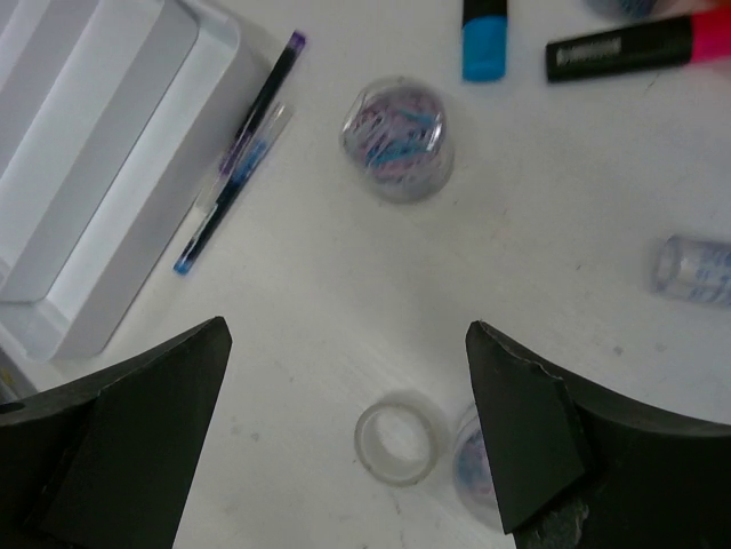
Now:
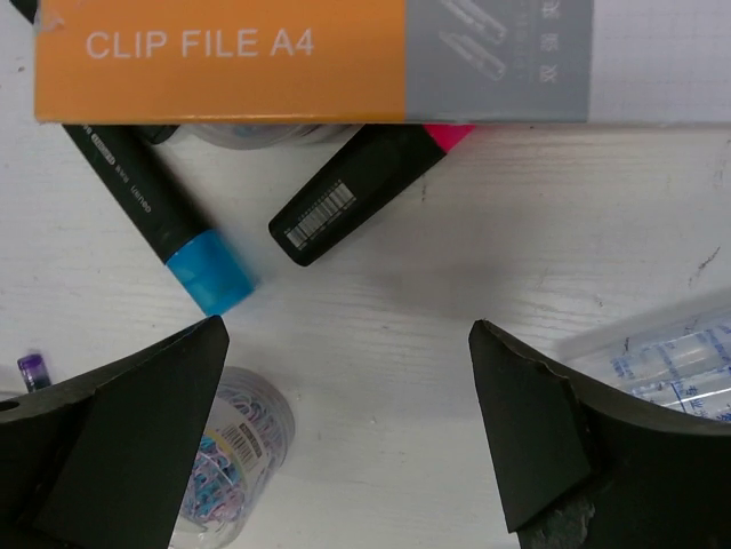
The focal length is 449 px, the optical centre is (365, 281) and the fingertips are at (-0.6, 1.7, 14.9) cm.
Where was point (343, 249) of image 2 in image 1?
[578, 88]
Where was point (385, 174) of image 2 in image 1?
[648, 50]
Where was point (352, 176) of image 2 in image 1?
[627, 40]
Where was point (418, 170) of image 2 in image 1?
[660, 65]
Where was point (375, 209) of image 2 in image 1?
[618, 73]
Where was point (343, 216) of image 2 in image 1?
[599, 63]
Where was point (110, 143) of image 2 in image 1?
out of view
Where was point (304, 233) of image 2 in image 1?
[569, 56]
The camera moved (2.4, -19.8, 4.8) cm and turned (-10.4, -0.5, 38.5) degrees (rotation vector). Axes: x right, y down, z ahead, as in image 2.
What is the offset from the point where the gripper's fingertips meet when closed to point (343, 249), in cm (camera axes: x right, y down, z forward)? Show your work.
Same point in image 1: (578, 88)
Lens distortion: small
With the camera's turn undone = (578, 88) rotated by (10.4, 0.5, -38.5) degrees = (393, -123)
Shift in y = -123 - 249 = -372 px
Pixels from centre = -123 - 281 = -404 px
Depth = (focal length * move down - pixels from centre * move ahead) / shift = (449 * (-19.8) - (-404) * 4.8) / (-372) = (-8890.2 - (-1939.2)) / (-372) = -6951 / (-372) = 18.7 cm
Right of the camera = (x - centre x) * depth / focal length = (343 - 365) * 18.7 / 449 = -0.9 cm
Down from the camera = (y - centre y) * depth / focal length = (249 - 281) * 18.7 / 449 = -1.3 cm
From the fingertips = (right, down, depth) - fingertips = (-0.9, -1.3, 18.7) - (-0.6, 1.7, 14.9) = (-0.3, -3.0, 3.8) cm
Between the fingers? no
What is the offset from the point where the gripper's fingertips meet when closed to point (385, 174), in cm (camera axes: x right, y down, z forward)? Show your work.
Same point in image 1: (648, 50)
Lens distortion: small
With the camera's turn undone = (648, 50) rotated by (10.4, 0.5, -38.5) degrees = (430, -219)
Shift in y = -219 - 174 = -393 px
Pixels from centre = -219 - 281 = -500 px
Depth = (focal length * move down - pixels from centre * move ahead) / shift = (449 * (-19.8) - (-500) * 4.8) / (-393) = (-8890.2 - (-2400)) / (-393) = -6490.2 / (-393) = 16.5 cm
Right of the camera = (x - centre x) * depth / focal length = (385 - 365) * 16.5 / 449 = 0.7 cm
Down from the camera = (y - centre y) * depth / focal length = (174 - 281) * 16.5 / 449 = -3.9 cm
From the fingertips = (right, down, depth) - fingertips = (0.7, -3.9, 16.5) - (-0.6, 1.7, 14.9) = (1.3, -5.6, 1.6) cm
Between the fingers? no
